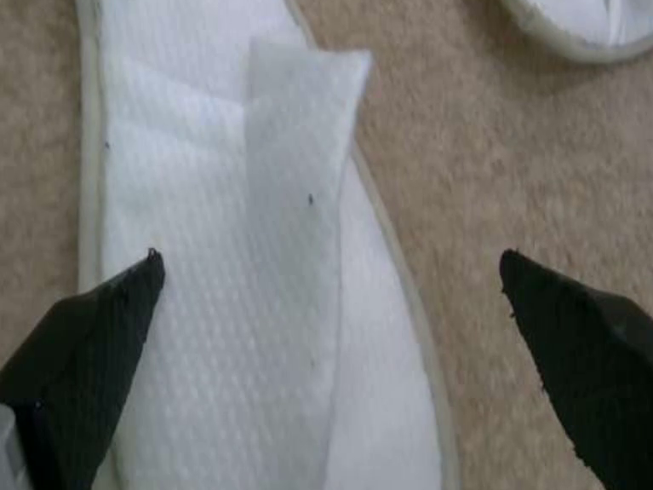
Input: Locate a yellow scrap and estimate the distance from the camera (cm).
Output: This image doesn't seem to have a yellow scrap in it.
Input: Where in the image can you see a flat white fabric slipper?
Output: <231, 302>
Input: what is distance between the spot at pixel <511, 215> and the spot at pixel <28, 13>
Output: Looks like 20.5 centimeters.
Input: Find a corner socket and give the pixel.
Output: I can't find the corner socket in this picture.
